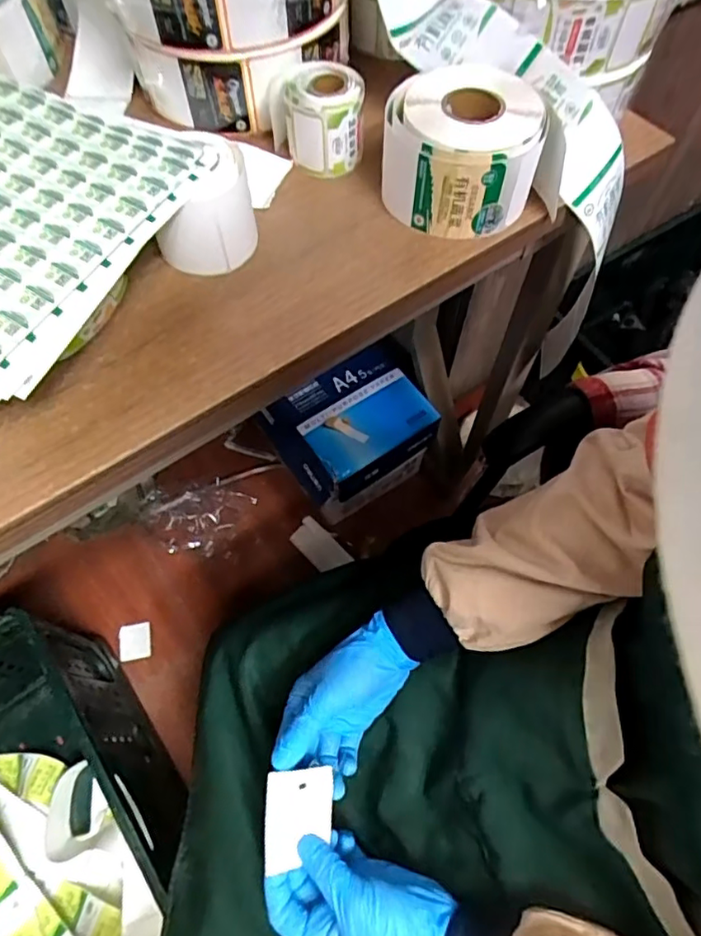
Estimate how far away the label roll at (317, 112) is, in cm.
45.8
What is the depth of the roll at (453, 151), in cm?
42.8
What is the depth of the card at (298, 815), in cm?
42.4
